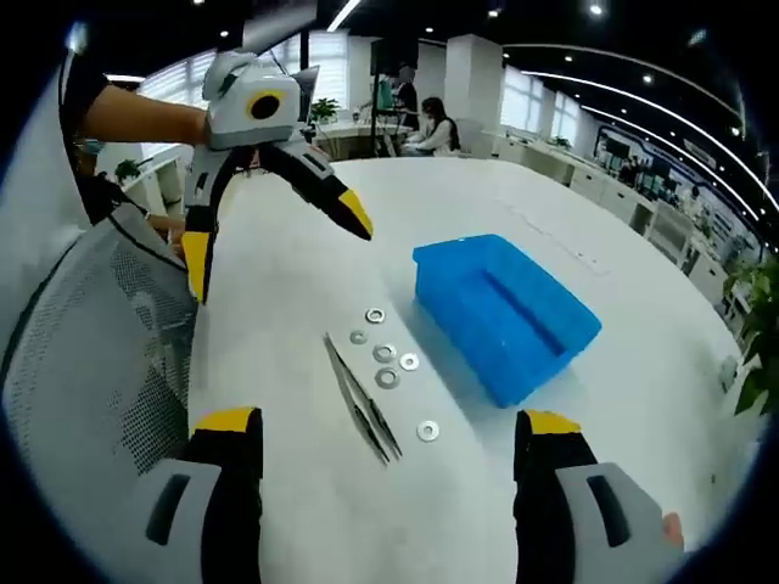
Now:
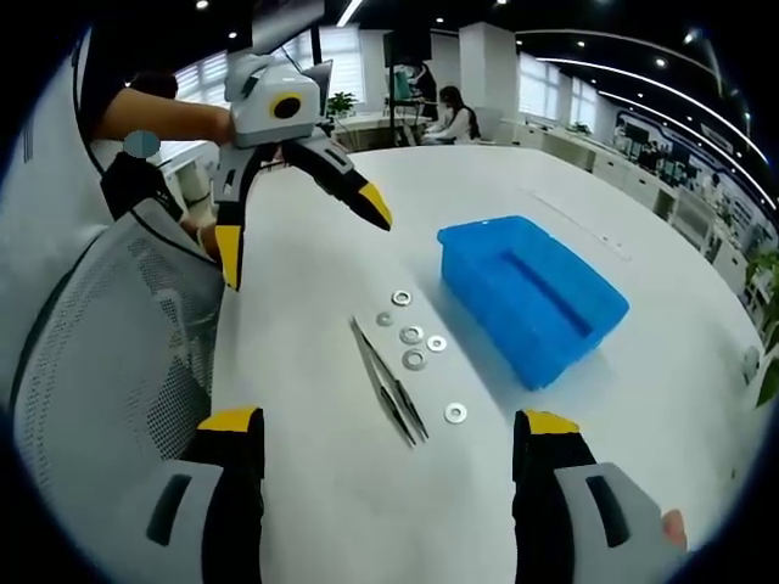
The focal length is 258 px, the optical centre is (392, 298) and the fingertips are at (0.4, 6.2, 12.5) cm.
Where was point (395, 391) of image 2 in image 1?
[369, 410]
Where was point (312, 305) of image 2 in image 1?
[285, 321]
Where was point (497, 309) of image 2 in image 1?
[471, 328]
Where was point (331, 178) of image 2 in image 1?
[309, 184]
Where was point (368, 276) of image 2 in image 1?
[342, 293]
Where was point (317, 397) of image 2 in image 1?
[291, 414]
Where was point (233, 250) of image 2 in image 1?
[200, 259]
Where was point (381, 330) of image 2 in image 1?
[354, 348]
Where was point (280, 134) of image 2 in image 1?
[257, 136]
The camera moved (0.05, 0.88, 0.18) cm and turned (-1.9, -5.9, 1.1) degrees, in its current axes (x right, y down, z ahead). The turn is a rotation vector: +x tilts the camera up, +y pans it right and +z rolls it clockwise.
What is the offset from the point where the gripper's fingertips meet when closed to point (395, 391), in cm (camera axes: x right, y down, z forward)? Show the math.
In image 1: (369, 410)
Lens distortion: small
Without the rotation = (369, 410) rotated by (1.9, 5.9, -1.1) degrees = (398, 400)
Parallax in y = 400 − 391 = 9 px, too small to triangulate
Depth ≈ 18.1 cm
Right of the camera ≈ 0.2 cm
Down from the camera ≈ 6.8 cm
Offset = (right, down, depth) − fingertips = (0.2, 6.8, 18.1) − (0.4, 6.2, 12.5) = (-0.2, 0.6, 5.6) cm
Would the fingertips close on that exact spot? no
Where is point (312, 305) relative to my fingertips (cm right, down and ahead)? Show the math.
In image 1: (285, 321)
Lens distortion: small
Without the rotation = (285, 321) rotated by (1.9, 5.9, -1.1) degrees = (316, 313)
Parallax in y = 313 − 305 = 8 px, too small to triangulate
Depth ≈ 24.7 cm
Right of the camera ≈ -7.9 cm
Down from the camera ≈ 0.8 cm
Offset = (right, down, depth) − fingertips = (-7.9, 0.8, 24.7) − (0.4, 6.2, 12.5) = (-8.3, -5.4, 12.2) cm
Would the fingertips close on that exact spot? no
